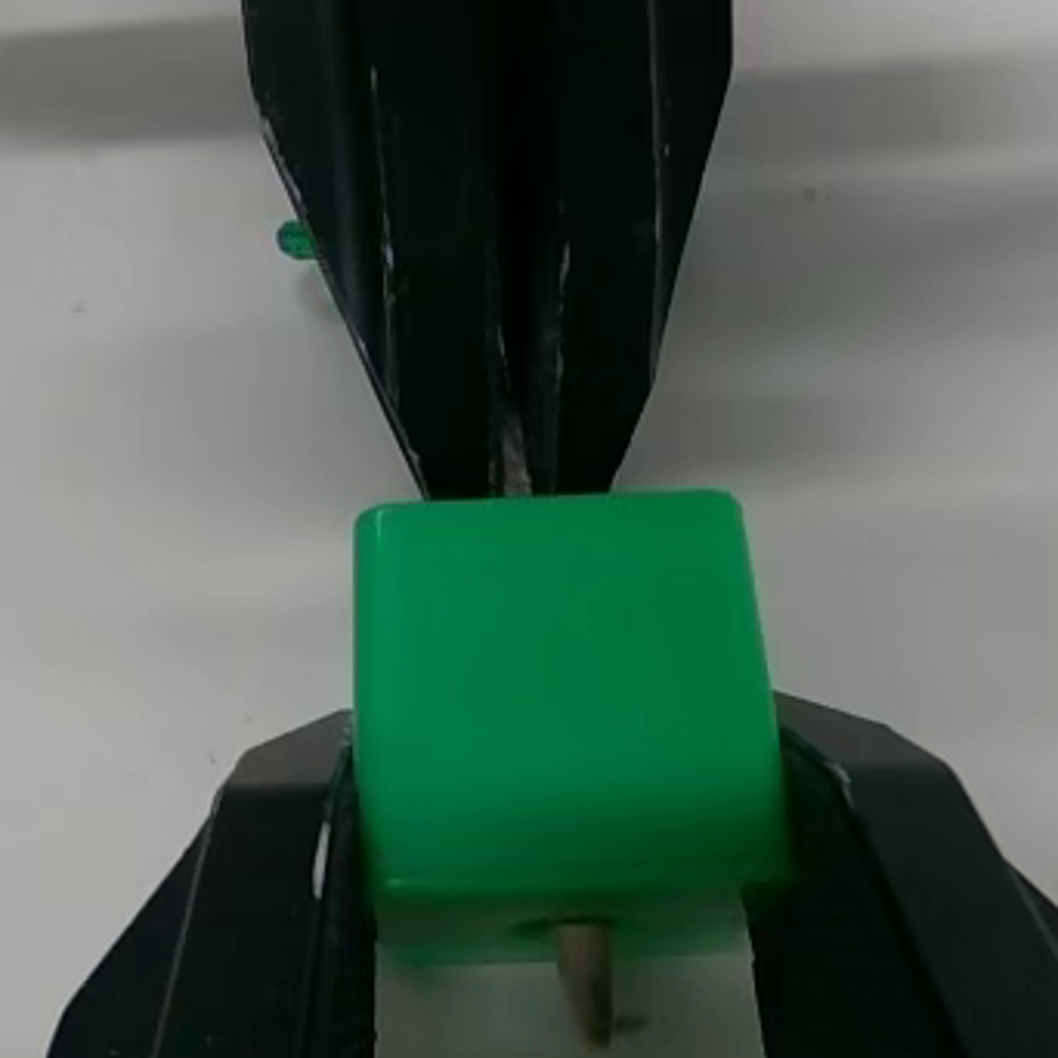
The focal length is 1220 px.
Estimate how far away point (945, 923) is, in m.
0.064
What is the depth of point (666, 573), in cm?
8.2
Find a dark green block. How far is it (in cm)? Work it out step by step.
Position in the image: (561, 691)
Edges: (353, 736), (773, 714)
Span in the image = √((773 − 353)² + (736 − 714)²) = 421 px
Actual span ≈ 2.7 cm
Distance = focal length × actual span ÷ span in the image = 1220 × 2.7 ÷ 421 = 7.8 cm
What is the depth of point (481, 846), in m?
0.076
